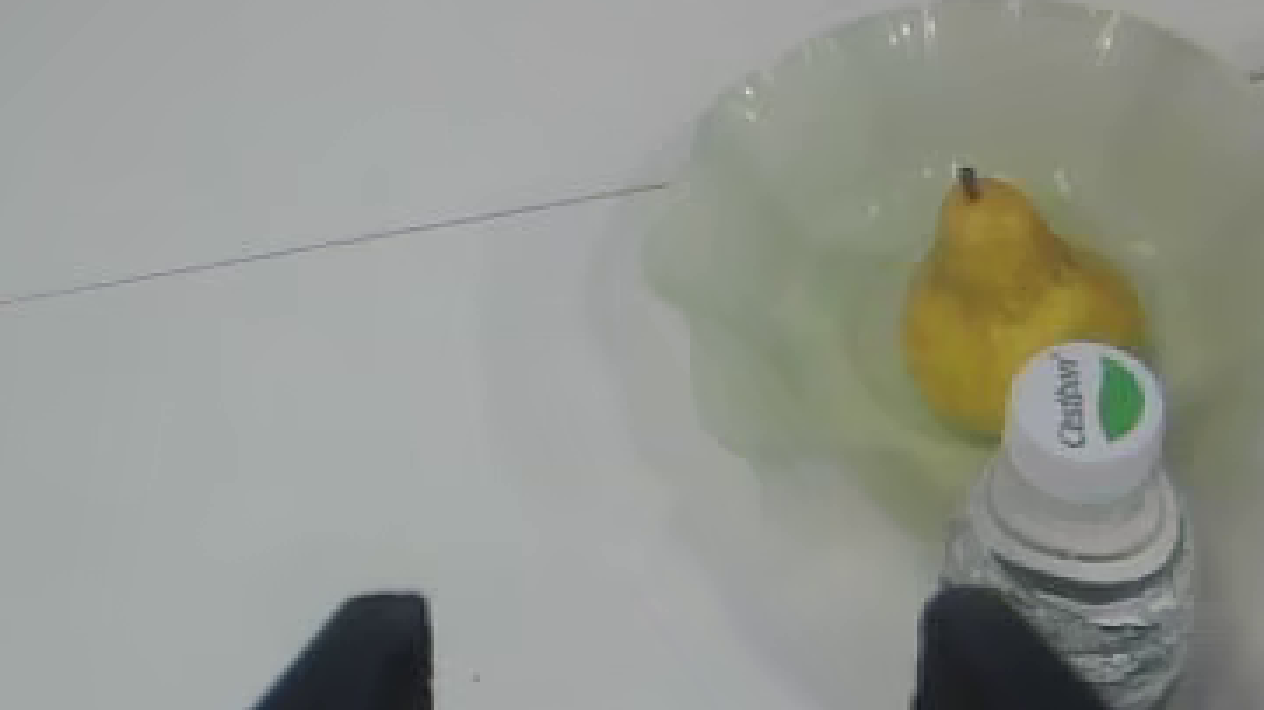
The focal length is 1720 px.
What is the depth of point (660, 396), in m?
0.590
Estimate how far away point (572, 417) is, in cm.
59.0
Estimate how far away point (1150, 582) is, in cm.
38.5
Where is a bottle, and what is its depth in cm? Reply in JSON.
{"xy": [1073, 519], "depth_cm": 36.5}
